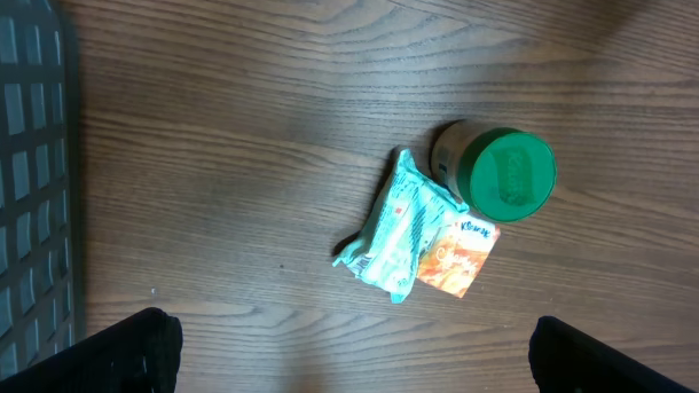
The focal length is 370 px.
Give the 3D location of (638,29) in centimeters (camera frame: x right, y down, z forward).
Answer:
(25.5, -14.7, 32.2)

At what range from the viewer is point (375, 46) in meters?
0.302

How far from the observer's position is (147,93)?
29.2cm

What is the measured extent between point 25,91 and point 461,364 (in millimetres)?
437

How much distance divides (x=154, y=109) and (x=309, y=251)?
176mm

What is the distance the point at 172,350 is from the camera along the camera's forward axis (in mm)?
100

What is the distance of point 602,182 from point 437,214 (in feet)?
0.615

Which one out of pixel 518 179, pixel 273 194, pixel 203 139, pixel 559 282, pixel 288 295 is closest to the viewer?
pixel 518 179

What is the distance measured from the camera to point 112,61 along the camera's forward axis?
28.3cm

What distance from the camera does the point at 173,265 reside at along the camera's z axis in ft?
1.099

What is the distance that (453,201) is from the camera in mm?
308

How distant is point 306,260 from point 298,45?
0.188m

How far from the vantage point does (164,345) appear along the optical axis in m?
0.095

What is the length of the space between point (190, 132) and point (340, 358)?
264mm

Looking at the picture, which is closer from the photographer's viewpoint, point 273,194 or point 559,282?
point 273,194

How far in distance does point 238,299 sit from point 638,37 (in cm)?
43.4

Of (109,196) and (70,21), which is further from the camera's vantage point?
(109,196)

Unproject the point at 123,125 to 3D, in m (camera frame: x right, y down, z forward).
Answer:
(-0.180, -0.057, 0.297)

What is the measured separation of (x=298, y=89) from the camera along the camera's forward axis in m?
0.305

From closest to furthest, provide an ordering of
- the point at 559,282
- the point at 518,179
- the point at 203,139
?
the point at 518,179 → the point at 203,139 → the point at 559,282

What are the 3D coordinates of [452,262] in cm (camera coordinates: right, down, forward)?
(9.3, 6.0, 33.4)

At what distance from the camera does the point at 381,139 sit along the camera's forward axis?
324 millimetres
